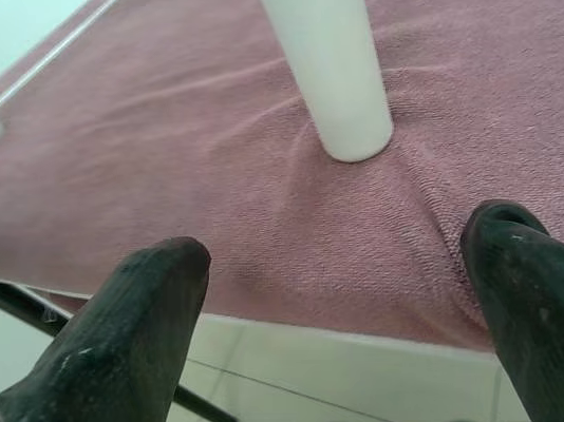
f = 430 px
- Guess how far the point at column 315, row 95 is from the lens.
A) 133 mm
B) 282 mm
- A
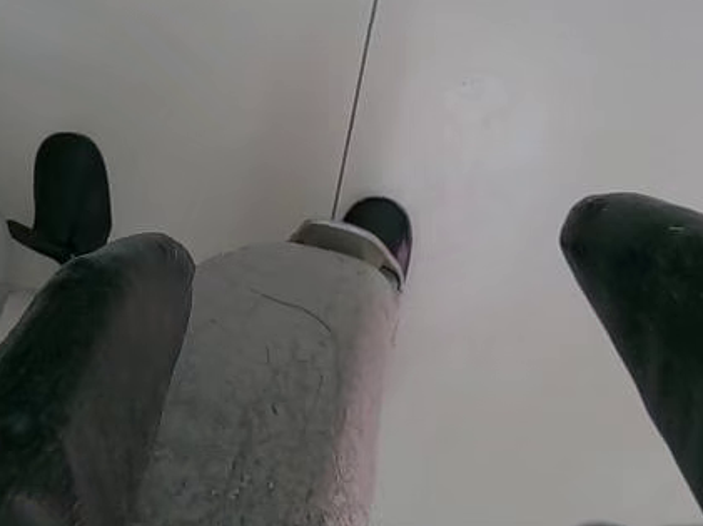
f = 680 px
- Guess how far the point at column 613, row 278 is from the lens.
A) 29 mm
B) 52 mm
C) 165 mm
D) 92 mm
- D
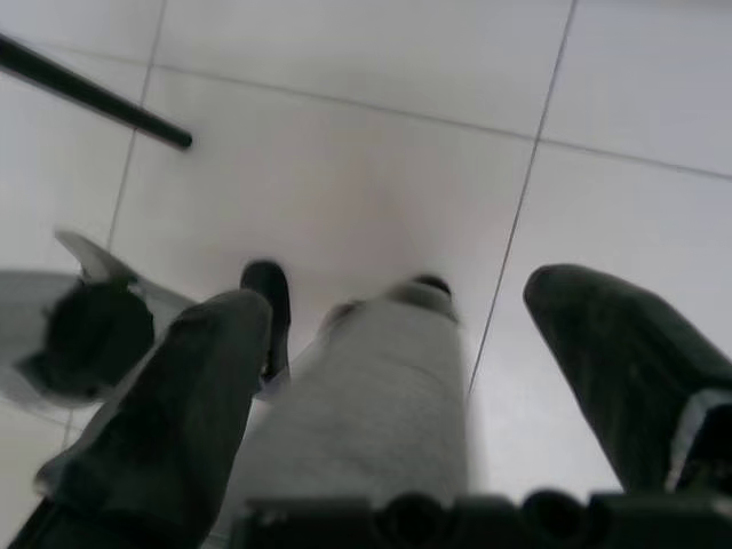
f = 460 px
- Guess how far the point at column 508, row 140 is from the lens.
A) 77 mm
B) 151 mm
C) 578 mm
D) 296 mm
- C
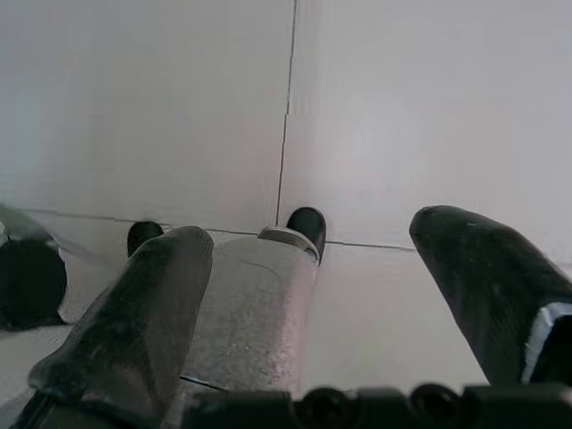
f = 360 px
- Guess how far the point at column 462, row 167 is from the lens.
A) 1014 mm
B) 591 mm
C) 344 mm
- B
